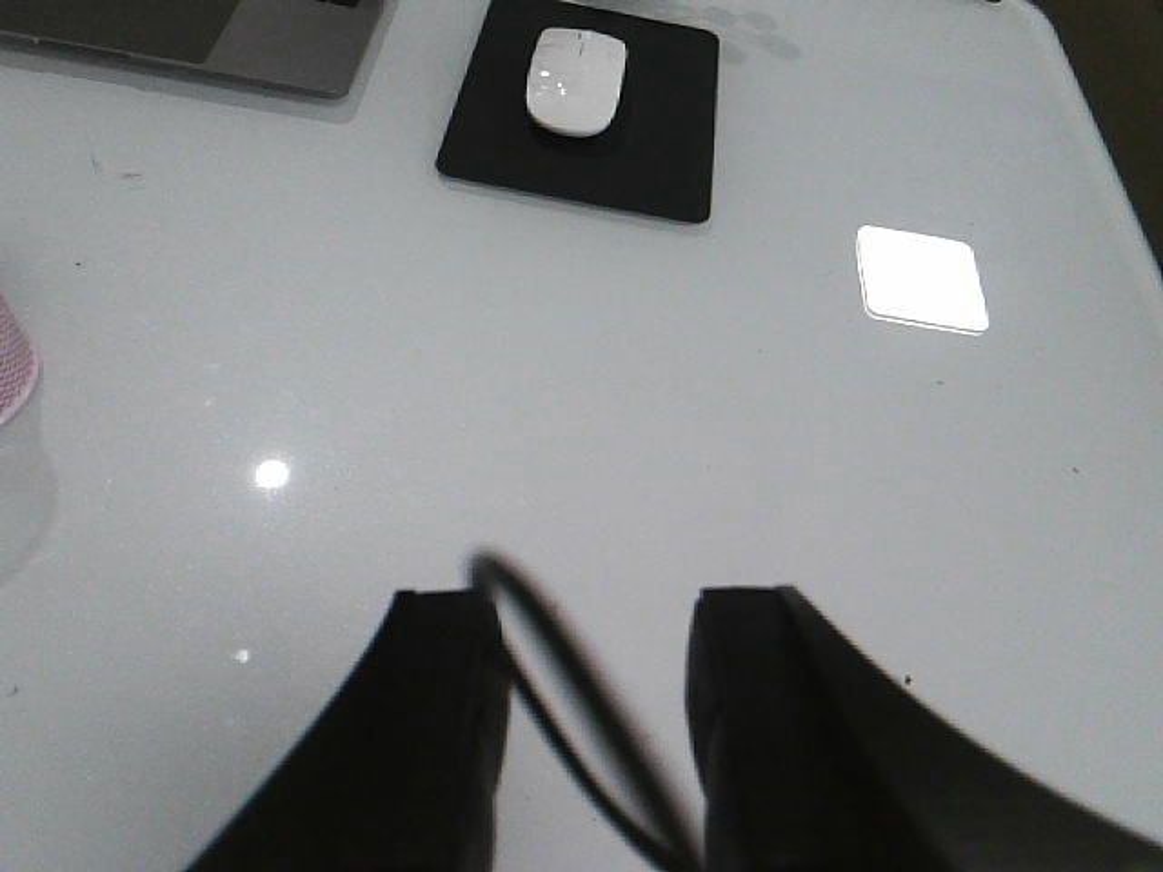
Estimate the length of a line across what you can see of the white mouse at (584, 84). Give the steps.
Physical size ≈ 5.9 cm
Edges: (527, 75), (621, 90)
Apparent size = √((621 - 527)² + (90 - 75)²) = 95 px
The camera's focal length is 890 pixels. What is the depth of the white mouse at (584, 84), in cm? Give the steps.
Distance from the camera = focal length × physical size / apparent size = 890 × 5.9 / 95 = 55.3 cm
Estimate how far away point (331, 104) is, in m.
0.55
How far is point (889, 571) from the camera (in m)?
0.41
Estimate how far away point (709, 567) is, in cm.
39.6
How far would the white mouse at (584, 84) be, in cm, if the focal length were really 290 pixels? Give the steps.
Distance from the camera = focal length × physical size / apparent size = 290 × 5.9 / 95 = 18.0 cm
